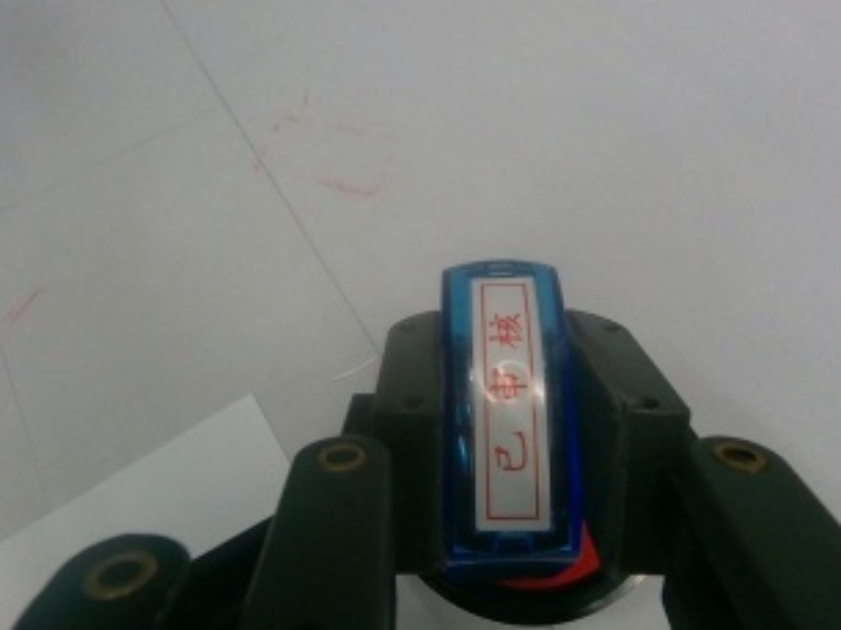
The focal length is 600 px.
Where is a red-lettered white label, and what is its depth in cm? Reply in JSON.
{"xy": [512, 488], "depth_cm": 8.7}
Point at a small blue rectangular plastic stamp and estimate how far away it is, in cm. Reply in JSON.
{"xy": [512, 452], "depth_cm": 8.8}
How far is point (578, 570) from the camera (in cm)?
11.1
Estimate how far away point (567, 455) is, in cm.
8.8
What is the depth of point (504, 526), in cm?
8.6
